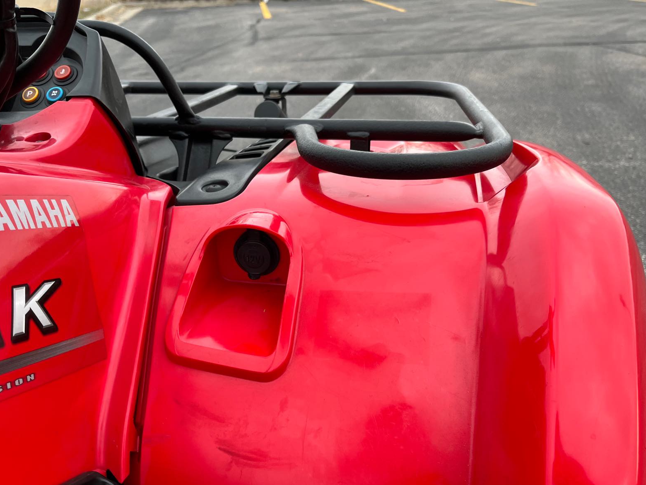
**How wide is the black rubber outlet cap at (x=256, y=253), for grasping purposes? In cm, please.**
3.8 centimetres

